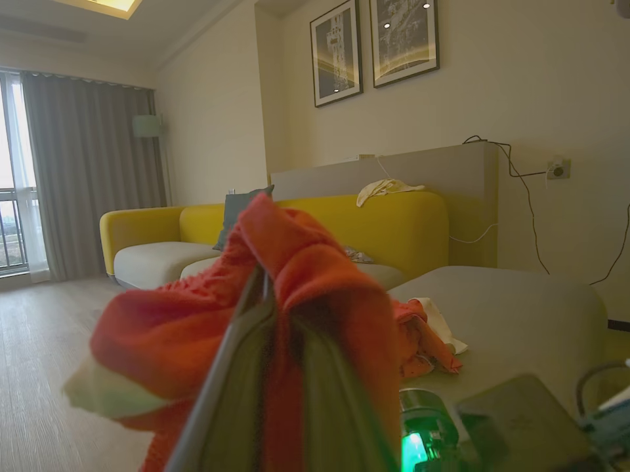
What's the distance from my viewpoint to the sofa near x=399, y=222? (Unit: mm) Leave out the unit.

1434

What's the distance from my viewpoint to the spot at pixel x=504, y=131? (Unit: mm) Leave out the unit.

1577

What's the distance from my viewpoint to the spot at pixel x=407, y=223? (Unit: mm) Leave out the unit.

1411

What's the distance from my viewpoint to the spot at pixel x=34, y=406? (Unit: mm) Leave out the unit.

1061

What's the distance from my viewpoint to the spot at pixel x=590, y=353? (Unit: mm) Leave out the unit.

682

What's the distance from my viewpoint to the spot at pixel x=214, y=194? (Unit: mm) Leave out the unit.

2873

